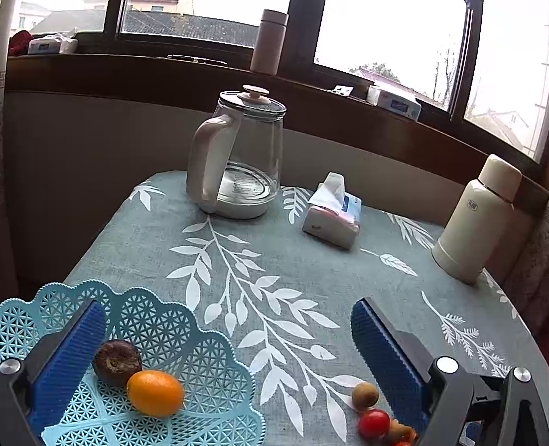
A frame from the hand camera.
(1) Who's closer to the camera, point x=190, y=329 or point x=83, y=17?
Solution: point x=190, y=329
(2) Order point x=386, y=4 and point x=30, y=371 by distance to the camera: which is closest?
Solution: point x=30, y=371
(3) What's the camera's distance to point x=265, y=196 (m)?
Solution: 0.532 m
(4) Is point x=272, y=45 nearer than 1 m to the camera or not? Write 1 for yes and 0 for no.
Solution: 1
